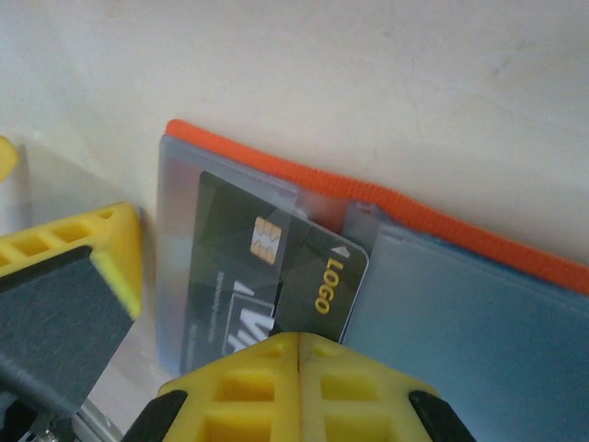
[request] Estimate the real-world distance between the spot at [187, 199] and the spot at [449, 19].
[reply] 9 cm
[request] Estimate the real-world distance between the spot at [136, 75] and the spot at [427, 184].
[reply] 10 cm
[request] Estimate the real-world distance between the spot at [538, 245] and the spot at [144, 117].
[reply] 12 cm
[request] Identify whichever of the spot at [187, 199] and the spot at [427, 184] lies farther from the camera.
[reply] the spot at [187, 199]
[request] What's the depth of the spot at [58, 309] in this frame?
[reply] 10 cm
